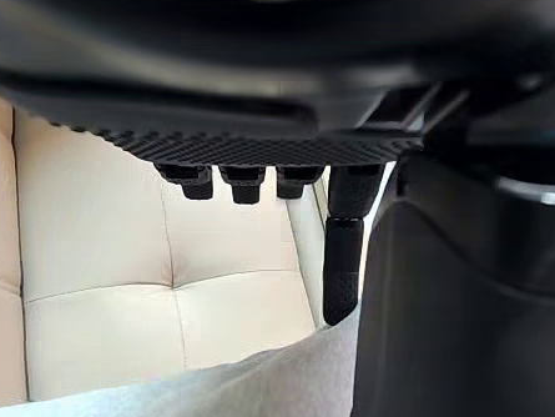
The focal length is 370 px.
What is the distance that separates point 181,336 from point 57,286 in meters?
0.165

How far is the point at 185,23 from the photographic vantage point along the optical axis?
45 mm

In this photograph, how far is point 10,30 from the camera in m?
0.047

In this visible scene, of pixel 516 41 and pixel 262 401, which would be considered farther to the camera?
pixel 262 401

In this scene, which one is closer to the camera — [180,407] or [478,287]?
[478,287]

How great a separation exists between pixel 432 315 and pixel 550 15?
0.038 m

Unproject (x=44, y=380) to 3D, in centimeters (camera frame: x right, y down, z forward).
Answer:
(-27.2, 20.0, 41.7)

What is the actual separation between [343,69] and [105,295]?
0.493 m

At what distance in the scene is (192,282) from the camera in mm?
506

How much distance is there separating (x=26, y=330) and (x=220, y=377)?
430 mm

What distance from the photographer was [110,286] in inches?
18.60

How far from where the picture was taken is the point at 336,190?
0.124m

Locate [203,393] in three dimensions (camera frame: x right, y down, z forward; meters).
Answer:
(-0.024, 0.059, 0.114)

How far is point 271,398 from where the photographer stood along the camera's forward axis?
10.5 cm

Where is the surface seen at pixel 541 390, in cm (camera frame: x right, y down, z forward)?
(3.1, 2.1, 4.2)

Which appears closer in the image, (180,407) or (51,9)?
(51,9)

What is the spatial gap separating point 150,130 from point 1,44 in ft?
0.072

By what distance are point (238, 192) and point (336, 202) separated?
0.040 m

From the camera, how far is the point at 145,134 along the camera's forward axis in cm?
6.9

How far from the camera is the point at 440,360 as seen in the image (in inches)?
1.88

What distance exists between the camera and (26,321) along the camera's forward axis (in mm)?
438
